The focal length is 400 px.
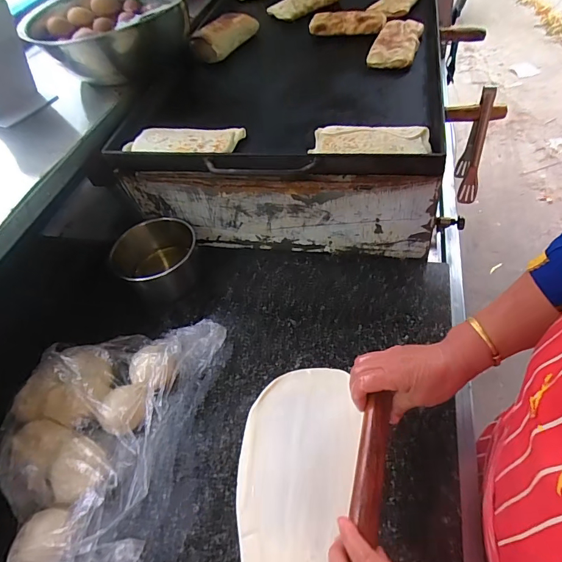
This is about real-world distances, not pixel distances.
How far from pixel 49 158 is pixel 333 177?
49.2cm

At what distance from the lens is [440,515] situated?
423 millimetres

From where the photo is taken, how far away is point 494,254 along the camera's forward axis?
161.3 cm

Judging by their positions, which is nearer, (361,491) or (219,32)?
(361,491)

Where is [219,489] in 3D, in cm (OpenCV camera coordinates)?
(-7.0, 24.6, 48.2)

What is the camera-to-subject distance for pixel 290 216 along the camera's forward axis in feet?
2.093

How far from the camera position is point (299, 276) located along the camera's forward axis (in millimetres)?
669

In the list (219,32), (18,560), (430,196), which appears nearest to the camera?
(18,560)

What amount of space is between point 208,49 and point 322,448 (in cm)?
74.6

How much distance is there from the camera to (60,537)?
0.442 m

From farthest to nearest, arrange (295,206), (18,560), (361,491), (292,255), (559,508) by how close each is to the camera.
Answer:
(292,255) > (295,206) > (18,560) > (361,491) > (559,508)

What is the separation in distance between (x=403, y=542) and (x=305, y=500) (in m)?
0.114

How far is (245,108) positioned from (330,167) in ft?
0.629

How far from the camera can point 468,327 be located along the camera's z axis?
1.377ft

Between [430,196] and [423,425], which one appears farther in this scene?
[430,196]

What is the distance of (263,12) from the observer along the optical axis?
91.0 cm

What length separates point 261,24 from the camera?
2.777 feet

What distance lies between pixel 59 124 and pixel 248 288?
17.73 inches

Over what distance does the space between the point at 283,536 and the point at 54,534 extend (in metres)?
0.239

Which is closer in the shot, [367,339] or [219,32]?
[367,339]

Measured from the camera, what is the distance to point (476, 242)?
167.1 cm

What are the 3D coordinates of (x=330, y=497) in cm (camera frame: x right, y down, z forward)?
(5.9, 24.8, 45.5)

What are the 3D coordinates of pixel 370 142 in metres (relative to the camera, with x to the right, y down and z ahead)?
(0.127, -0.193, 0.542)
